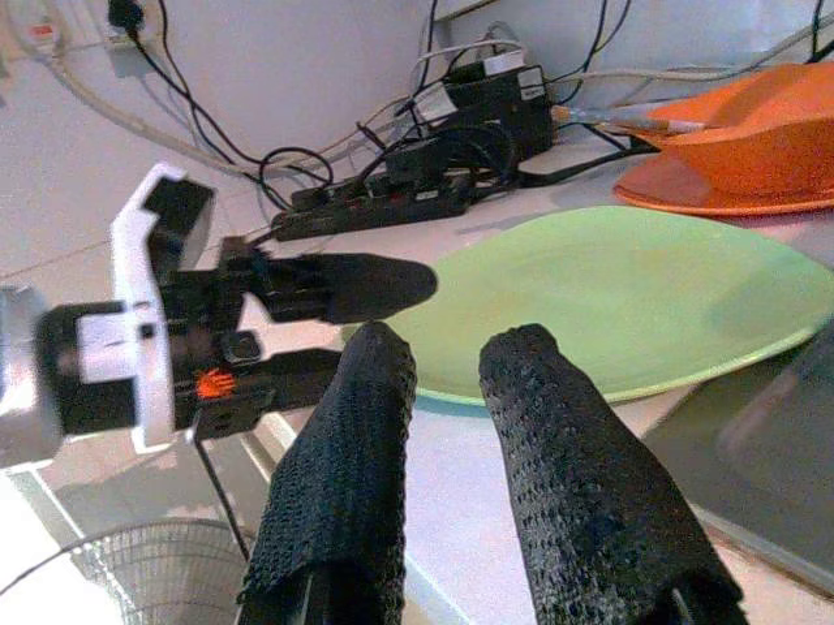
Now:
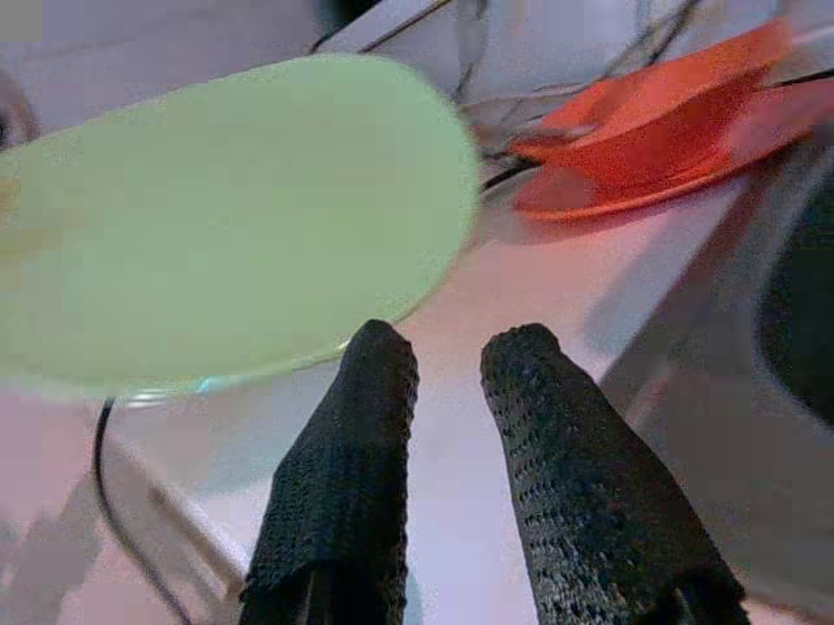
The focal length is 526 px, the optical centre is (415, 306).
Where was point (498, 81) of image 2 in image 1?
[632, 53]
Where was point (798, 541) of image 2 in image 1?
out of view
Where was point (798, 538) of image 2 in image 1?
out of view
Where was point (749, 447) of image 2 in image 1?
out of view
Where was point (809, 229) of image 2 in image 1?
out of view
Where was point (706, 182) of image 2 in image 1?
out of view
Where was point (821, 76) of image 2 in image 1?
out of view
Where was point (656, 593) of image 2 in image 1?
on the gripper
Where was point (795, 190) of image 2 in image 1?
out of view
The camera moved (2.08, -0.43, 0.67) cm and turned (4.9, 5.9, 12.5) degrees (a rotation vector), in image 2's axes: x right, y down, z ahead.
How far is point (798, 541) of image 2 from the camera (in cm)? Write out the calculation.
In image 1: out of view, so can't triangulate
Estimated depth ~ 12.3 cm
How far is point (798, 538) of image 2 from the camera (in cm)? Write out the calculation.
In image 1: out of view, so can't triangulate
Estimated depth ~ 12.3 cm
